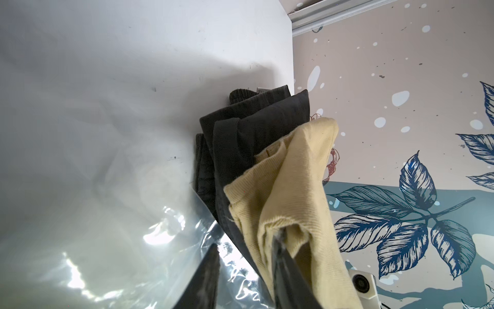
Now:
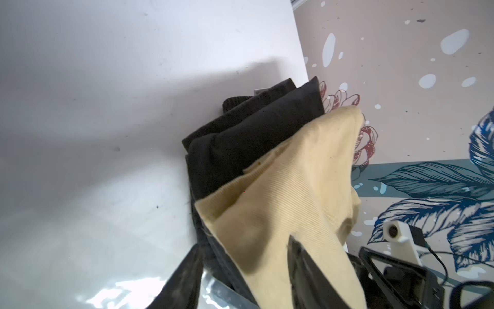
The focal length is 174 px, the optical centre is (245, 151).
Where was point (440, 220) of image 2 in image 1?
[373, 235]
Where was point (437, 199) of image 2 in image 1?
[374, 216]
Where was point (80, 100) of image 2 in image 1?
[134, 28]
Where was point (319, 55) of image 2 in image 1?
[305, 81]
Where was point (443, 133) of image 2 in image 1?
[385, 164]
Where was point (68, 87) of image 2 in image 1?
[127, 11]
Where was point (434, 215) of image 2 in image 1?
[370, 229]
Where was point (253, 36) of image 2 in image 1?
[265, 43]
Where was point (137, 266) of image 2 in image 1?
[149, 205]
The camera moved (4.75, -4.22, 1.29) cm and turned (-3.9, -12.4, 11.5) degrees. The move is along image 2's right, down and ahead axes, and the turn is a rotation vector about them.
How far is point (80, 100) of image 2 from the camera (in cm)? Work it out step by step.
Same point in image 1: (134, 28)
Lens distortion: small, but non-square pixels can throw off triangulation
Depth by eye ≈ 11.9 cm
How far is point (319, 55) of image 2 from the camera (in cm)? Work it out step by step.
Same point in image 1: (305, 81)
Lens distortion: small, but non-square pixels can throw off triangulation
Depth by eye ≈ 43.2 cm
